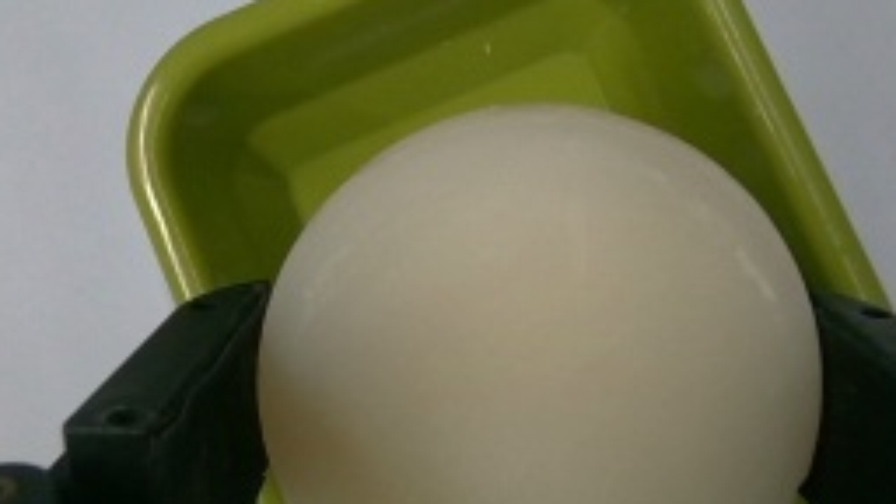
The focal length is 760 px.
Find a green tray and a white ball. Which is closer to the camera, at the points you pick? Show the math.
Green tray: pixel (551, 1), depth: about 12.8 cm
White ball: pixel (540, 376), depth: about 6.8 cm
Comparison: 6.8 < 12.8
Closer to the camera: white ball
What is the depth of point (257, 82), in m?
0.120
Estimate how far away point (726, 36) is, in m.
0.108
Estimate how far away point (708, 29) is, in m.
0.109
